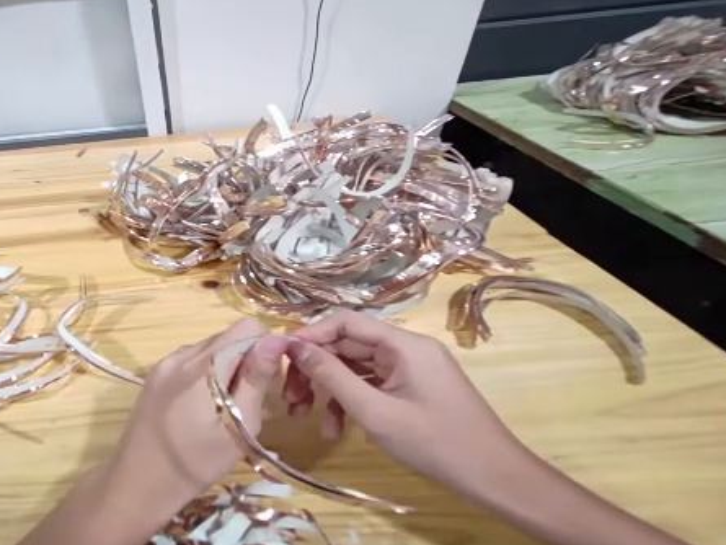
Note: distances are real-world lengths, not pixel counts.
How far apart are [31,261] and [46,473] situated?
26.7 cm

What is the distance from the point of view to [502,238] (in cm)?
60.7

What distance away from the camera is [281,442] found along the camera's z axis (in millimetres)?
365

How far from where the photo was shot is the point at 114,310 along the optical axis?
0.434 metres

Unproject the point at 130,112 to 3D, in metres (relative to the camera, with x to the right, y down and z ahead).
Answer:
(-0.334, -0.328, 0.713)

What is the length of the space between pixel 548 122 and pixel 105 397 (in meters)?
0.733

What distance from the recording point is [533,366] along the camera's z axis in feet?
1.561

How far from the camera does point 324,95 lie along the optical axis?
80.8 centimetres

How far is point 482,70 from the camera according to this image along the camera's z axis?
45.62 inches

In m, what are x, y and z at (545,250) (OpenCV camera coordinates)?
(0.157, -0.033, 0.602)

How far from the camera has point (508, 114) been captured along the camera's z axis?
83.8 centimetres

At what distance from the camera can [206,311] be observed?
0.457 meters

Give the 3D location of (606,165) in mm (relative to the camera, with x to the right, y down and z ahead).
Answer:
(253, -167, 726)

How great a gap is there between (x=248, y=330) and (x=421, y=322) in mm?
220

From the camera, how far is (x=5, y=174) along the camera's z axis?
599 millimetres
